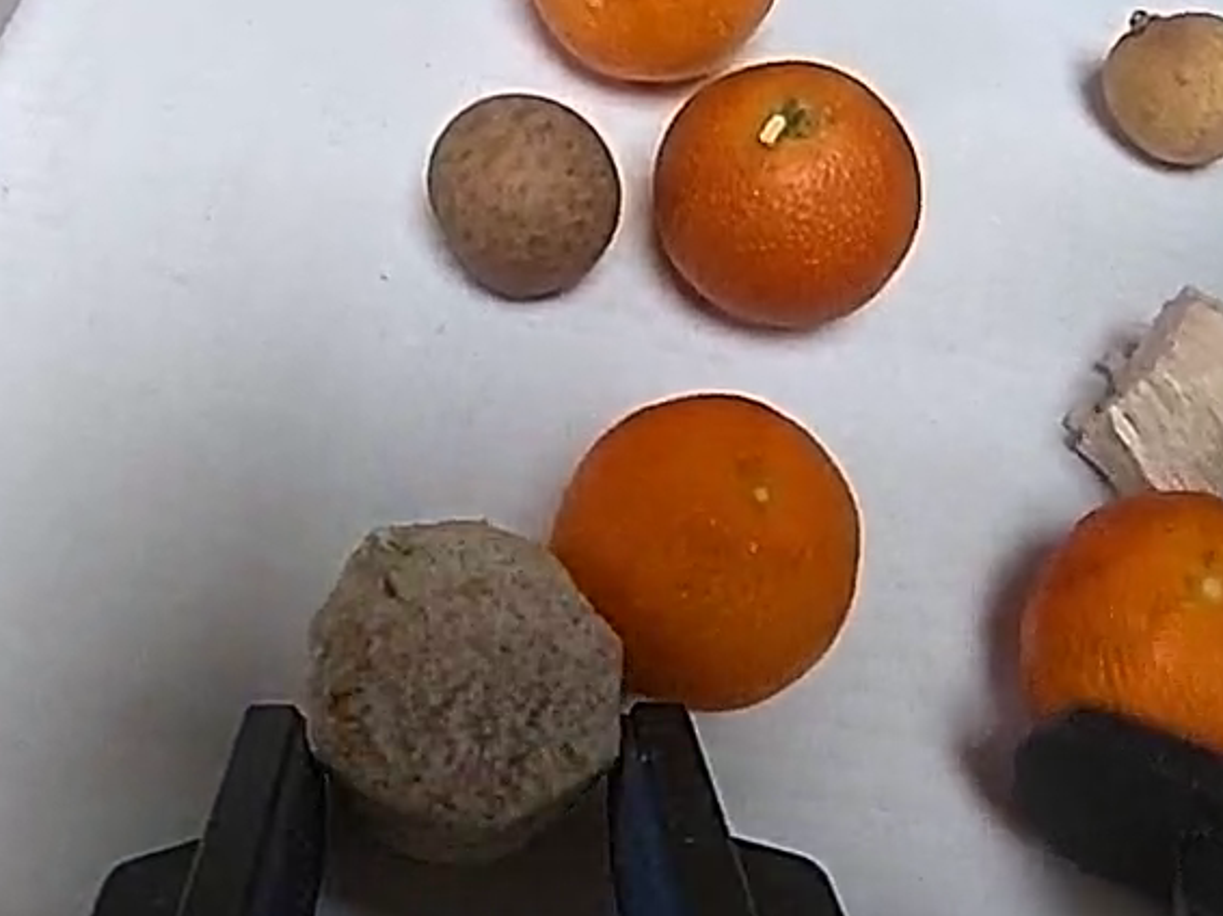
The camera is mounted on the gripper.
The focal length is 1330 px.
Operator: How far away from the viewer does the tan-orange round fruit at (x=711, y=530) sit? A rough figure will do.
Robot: 12 centimeters.
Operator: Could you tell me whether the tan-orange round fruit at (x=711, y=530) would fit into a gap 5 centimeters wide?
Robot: Yes.
